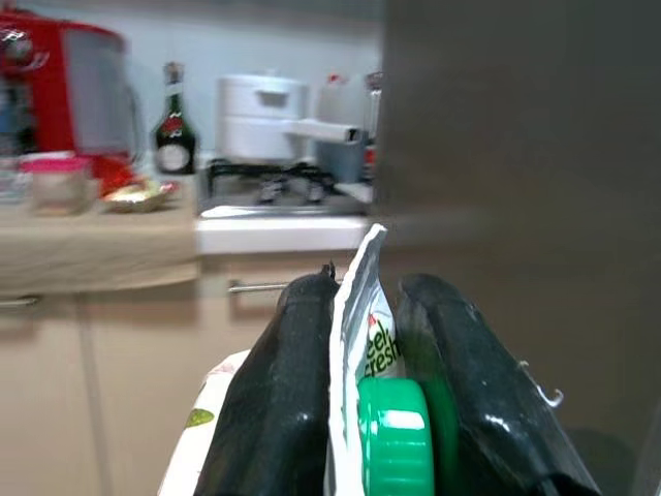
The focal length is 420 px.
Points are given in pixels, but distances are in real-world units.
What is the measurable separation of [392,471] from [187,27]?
1.066 metres

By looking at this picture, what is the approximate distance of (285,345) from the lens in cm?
6.5

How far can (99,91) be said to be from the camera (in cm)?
81.1

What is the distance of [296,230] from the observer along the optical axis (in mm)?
577

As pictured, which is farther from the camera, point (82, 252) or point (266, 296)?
point (266, 296)

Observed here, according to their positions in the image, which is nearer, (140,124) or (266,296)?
(266,296)

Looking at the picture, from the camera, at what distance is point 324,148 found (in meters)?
0.949

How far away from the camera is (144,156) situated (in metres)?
0.981

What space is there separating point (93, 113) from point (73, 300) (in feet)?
1.459

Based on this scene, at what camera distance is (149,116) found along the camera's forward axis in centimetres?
96.3

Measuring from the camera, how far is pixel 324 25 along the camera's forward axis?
3.337 ft

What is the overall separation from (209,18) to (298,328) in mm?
1050

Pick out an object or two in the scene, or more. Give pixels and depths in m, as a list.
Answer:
- green screw cap (390, 430): 0.066 m

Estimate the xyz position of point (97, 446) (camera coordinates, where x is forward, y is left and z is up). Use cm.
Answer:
(61.1, 34.2, -29.1)

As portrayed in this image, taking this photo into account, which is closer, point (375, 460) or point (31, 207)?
point (375, 460)

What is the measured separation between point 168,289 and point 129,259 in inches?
2.79

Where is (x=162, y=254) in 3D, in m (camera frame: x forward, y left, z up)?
(0.524, 0.211, -0.010)

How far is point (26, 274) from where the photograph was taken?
19.29 inches
